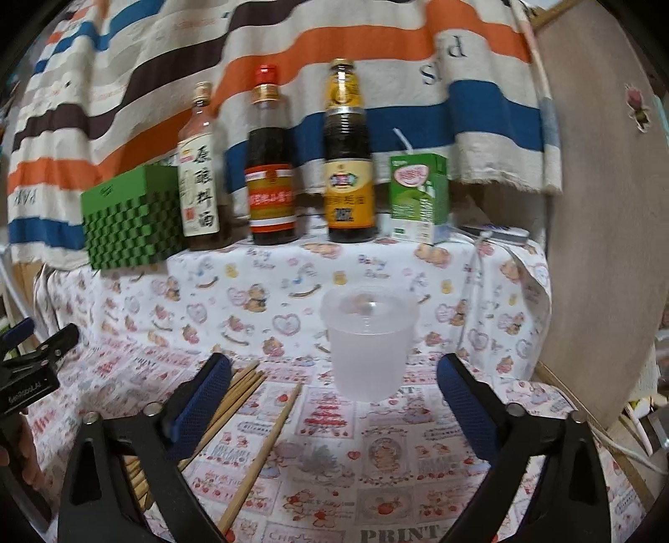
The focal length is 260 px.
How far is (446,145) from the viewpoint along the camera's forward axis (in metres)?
0.289

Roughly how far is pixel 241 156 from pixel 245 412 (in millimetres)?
325

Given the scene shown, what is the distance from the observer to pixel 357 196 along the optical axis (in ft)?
0.933

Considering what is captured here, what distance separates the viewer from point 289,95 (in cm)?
30.8

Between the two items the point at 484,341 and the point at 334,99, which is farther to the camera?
the point at 484,341

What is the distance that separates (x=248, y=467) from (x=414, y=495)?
0.134 meters

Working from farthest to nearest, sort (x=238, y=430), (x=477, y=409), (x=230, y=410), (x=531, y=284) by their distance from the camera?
(x=531, y=284) > (x=230, y=410) > (x=238, y=430) > (x=477, y=409)

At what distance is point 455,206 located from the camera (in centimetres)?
36.3

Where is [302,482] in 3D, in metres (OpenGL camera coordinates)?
(-0.025, -0.156, -0.153)

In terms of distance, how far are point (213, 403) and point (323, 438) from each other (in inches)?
6.15

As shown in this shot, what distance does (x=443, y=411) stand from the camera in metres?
0.219

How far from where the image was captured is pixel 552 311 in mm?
254

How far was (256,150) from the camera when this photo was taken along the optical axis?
287mm

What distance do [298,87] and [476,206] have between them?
0.338 meters

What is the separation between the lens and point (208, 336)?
0.335m

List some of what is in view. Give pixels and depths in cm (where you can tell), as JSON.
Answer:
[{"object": "green carton", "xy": [418, 192], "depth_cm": 27.8}, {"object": "striped cloth", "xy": [443, 50]}, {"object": "printed tablecloth", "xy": [376, 480], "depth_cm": 15.2}]

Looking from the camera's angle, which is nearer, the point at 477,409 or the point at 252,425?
the point at 477,409

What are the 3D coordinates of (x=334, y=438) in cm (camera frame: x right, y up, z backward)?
(0.0, -14.2, -20.1)
